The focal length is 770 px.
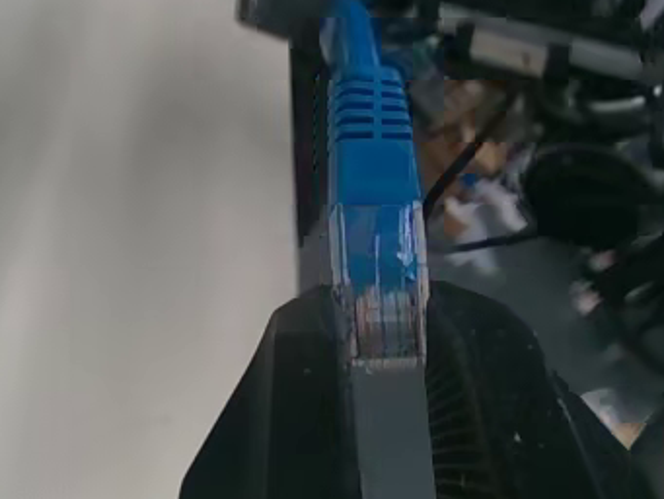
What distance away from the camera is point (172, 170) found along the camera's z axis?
0.31 metres

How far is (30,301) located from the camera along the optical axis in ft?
0.72

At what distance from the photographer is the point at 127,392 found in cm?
22.8

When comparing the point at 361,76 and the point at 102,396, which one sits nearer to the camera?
the point at 361,76

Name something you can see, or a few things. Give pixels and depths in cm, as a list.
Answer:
- plug (374, 227): 9.4 cm

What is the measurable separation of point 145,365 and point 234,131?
0.516 feet

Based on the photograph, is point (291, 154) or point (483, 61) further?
point (291, 154)

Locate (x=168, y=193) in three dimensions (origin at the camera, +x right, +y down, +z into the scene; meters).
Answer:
(-0.064, -0.022, 0.300)

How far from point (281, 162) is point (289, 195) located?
0.02m

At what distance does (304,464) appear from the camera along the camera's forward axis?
6.4 cm

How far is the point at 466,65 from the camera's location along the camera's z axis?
0.640 feet

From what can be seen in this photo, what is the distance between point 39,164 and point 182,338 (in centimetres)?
7.5

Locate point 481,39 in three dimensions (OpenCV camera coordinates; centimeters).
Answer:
(3.7, -5.2, 19.2)

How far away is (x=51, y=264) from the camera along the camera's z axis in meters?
0.23

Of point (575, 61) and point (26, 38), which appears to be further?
point (26, 38)

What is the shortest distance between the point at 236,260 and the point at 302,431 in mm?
246

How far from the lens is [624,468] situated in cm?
6.6

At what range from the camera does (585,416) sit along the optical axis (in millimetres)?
70
